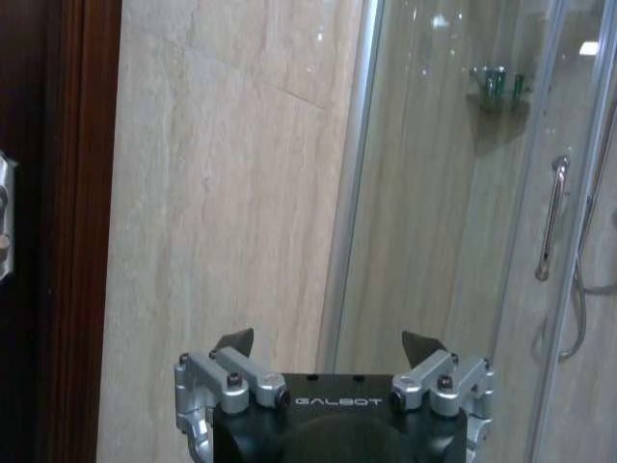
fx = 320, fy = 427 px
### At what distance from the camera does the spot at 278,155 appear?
Roughly 65.2 cm from the viewpoint.

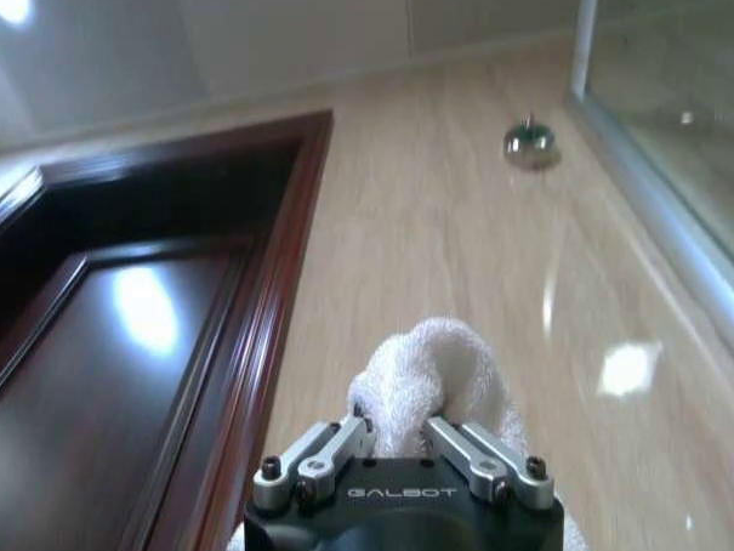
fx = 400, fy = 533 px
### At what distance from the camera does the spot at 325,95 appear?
Roughly 112.1 cm from the viewpoint.

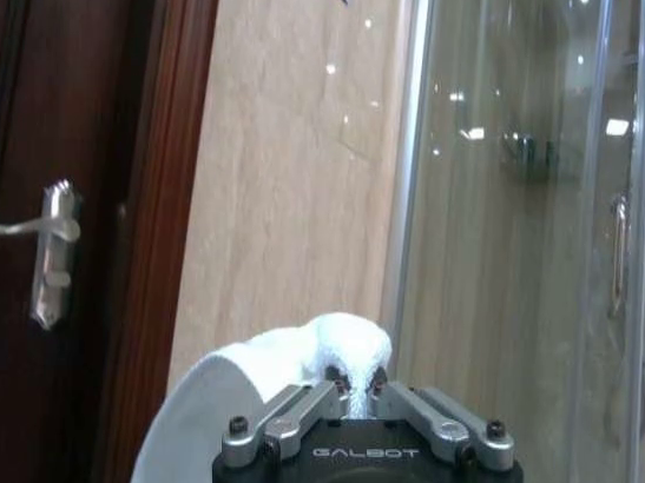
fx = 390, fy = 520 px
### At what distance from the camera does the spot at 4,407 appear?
Roughly 48.7 cm from the viewpoint.

